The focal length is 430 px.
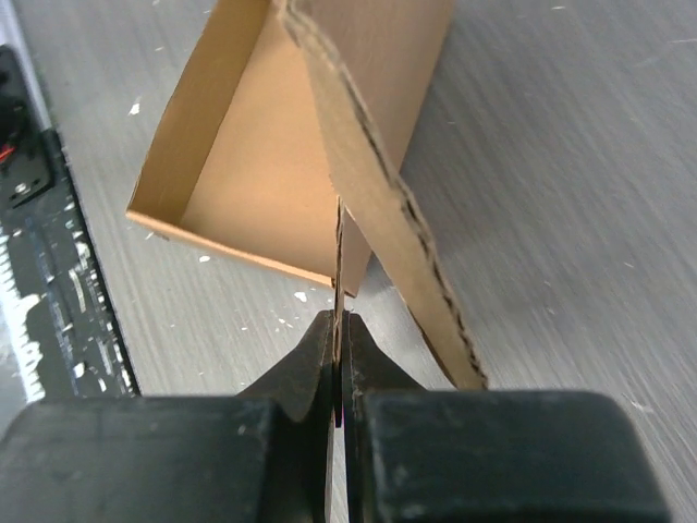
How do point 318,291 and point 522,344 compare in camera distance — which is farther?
point 318,291

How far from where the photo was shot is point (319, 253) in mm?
361

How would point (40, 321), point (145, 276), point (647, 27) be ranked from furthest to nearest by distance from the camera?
point (40, 321) > point (145, 276) > point (647, 27)

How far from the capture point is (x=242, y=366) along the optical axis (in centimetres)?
39.0

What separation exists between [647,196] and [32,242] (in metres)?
0.596

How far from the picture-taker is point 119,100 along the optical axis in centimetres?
46.2

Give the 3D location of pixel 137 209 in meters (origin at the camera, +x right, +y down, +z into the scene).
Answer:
(-0.172, -0.048, 0.357)

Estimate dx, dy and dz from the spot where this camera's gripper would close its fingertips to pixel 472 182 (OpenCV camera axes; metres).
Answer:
(0.108, -0.087, 0.200)

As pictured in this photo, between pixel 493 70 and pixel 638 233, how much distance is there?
0.172 m

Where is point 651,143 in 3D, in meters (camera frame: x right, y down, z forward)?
(0.231, -0.092, 0.316)

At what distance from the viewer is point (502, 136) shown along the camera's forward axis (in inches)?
13.63

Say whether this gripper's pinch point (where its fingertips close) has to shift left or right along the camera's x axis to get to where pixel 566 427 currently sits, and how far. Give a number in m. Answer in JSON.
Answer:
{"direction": "right", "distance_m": 0.019}

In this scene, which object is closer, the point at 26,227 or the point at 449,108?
the point at 449,108

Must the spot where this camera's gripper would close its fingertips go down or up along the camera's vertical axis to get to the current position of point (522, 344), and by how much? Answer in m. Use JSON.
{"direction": "down", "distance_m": 0.042}

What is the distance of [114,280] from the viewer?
1.441 feet

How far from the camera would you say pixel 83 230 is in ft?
1.512

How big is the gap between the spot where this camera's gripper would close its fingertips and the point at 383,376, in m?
0.062

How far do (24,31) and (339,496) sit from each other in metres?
0.633

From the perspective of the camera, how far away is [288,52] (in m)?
0.400

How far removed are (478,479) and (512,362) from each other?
32.6 cm

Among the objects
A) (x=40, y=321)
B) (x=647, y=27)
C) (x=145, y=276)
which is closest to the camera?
(x=647, y=27)

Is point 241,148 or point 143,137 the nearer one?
point 241,148

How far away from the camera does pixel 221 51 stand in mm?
378

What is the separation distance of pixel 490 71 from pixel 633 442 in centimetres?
38.1

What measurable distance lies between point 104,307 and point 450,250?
1.155 feet

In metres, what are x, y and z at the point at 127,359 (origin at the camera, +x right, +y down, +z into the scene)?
(-0.216, 0.093, 0.427)

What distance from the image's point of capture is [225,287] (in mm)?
403
